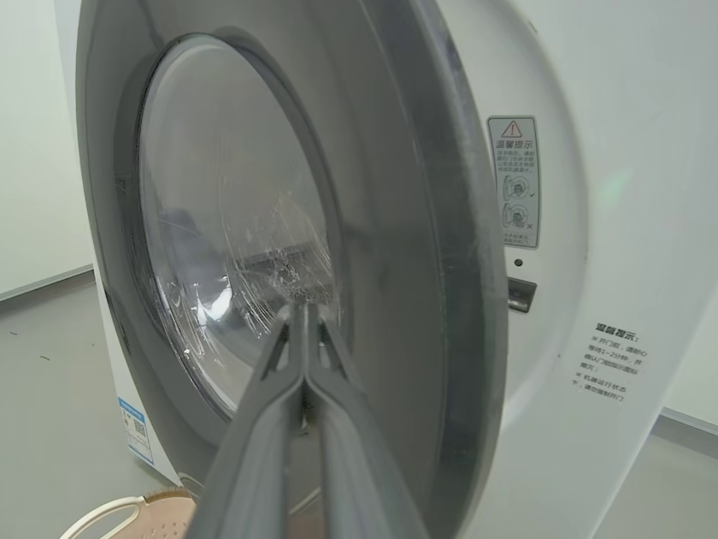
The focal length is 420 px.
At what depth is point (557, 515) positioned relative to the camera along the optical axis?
0.310 metres

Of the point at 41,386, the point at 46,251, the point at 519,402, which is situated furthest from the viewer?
the point at 46,251

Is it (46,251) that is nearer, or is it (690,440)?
(690,440)

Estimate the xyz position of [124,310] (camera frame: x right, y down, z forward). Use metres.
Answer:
(-0.250, 0.042, 0.414)

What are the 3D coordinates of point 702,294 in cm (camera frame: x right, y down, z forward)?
(17.4, 1.4, 23.9)

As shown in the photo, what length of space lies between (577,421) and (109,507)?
1.428 ft

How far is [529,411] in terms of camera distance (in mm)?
295

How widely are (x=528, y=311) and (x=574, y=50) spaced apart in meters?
0.149

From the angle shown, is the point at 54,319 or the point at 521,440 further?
the point at 54,319

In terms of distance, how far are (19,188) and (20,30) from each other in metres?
0.336

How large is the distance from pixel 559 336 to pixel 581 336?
0.013 meters

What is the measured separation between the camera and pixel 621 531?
2.086 ft

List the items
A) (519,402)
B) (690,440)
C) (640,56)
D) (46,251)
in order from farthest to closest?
(46,251) > (690,440) > (519,402) > (640,56)

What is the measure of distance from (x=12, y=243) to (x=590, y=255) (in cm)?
115.6

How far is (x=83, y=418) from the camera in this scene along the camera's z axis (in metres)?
0.684

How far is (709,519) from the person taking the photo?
67.6 cm

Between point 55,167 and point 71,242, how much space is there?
7.88 inches

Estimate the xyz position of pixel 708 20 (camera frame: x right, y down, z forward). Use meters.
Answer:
(0.151, -0.108, 0.209)

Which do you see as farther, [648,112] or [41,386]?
[41,386]

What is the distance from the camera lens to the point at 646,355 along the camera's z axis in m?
0.257

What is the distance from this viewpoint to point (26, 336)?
2.930 feet

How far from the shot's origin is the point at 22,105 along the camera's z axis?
853 millimetres

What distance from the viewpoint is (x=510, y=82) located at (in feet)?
0.863
